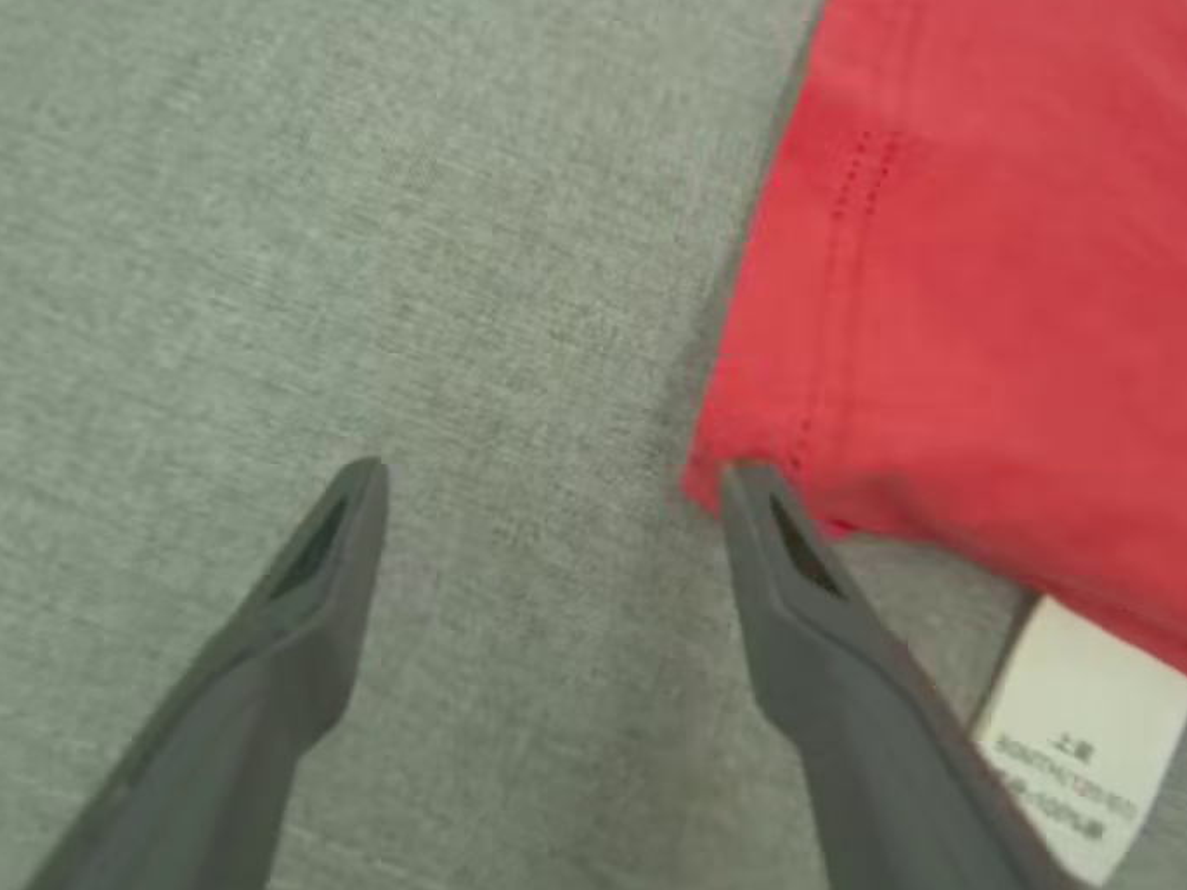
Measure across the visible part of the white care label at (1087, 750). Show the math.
Physical size ≈ 2.6 cm
Endpoints: (986, 696), (1159, 789)
Size in the image = √((1159 - 986)² + (789 - 696)²) = 196 px
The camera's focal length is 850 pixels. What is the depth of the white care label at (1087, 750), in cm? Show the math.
Distance from the camera = focal length × physical size / size in the image = 850 × 2.6 / 196 = 11.3 cm
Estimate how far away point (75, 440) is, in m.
0.113
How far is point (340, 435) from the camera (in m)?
0.114
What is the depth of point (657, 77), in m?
0.140
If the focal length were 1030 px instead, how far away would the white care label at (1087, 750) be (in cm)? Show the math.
Distance from the camera = focal length × physical size / size in the image = 1030 × 2.6 / 196 = 13.7 cm
